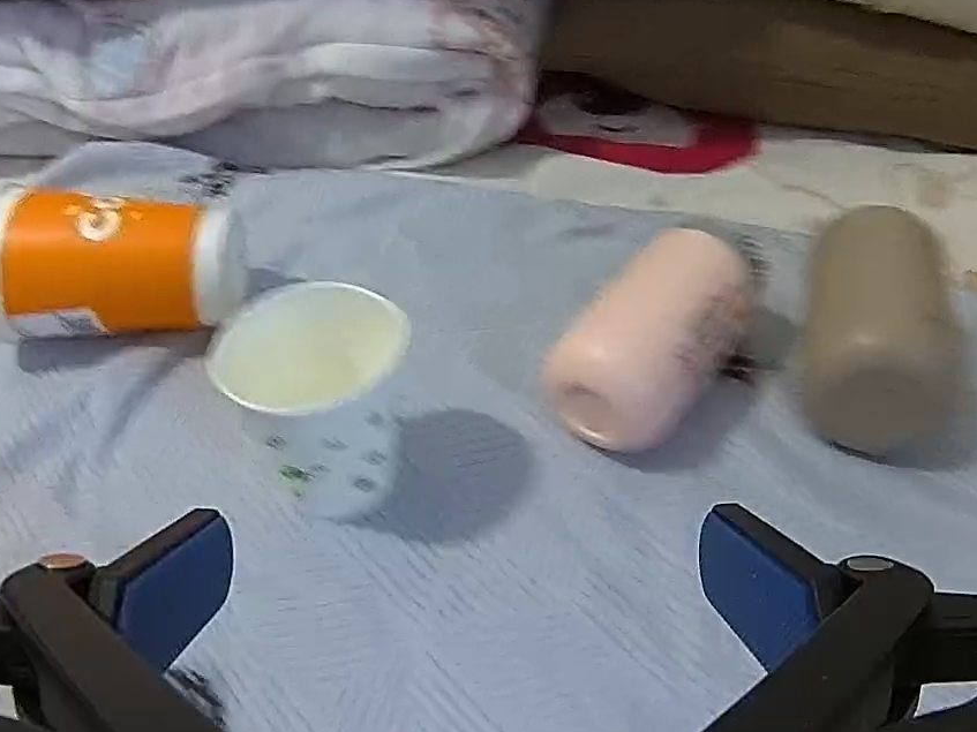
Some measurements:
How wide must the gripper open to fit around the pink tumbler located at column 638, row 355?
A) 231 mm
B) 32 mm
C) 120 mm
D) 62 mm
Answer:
D
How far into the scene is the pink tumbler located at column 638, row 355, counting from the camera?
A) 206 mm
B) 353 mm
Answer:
B
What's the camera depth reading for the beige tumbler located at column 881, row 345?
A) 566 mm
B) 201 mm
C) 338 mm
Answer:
C
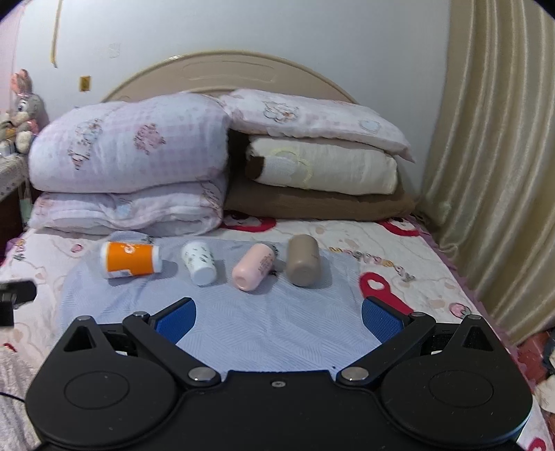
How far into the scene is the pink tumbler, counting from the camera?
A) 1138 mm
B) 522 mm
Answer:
B
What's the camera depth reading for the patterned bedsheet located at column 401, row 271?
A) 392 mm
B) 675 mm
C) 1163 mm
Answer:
B
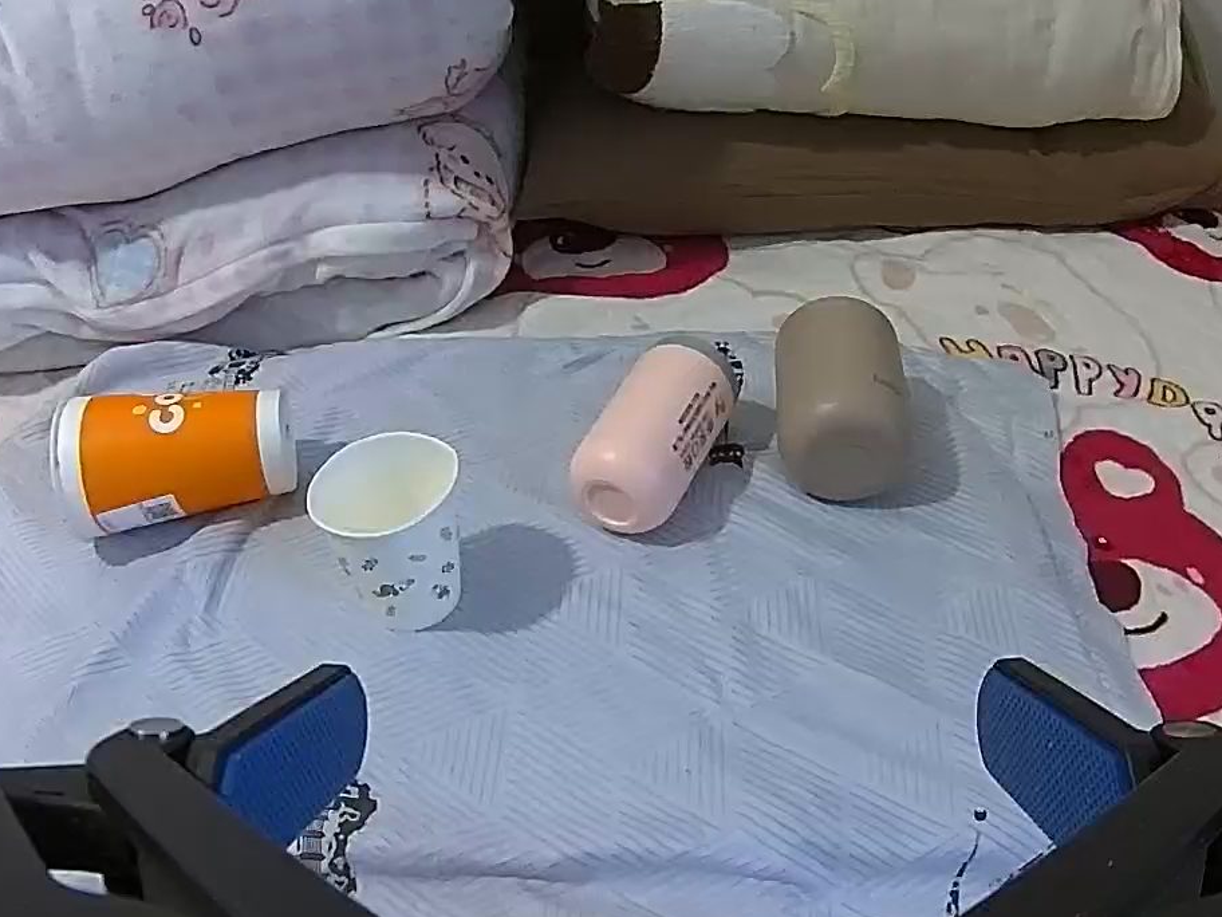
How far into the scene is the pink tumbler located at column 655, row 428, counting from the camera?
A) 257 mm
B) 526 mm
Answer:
B
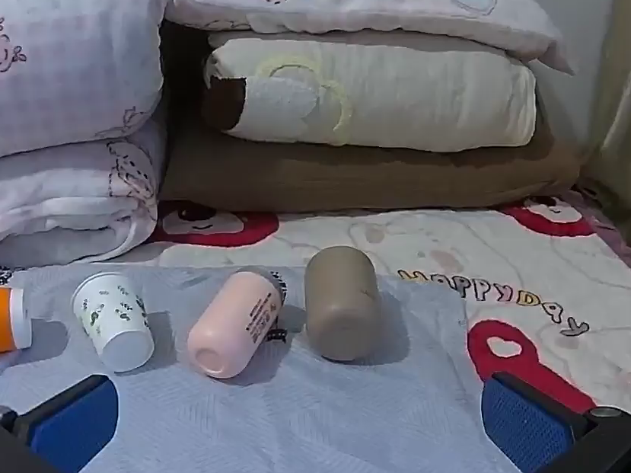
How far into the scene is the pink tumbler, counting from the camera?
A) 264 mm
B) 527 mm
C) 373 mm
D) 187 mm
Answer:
B
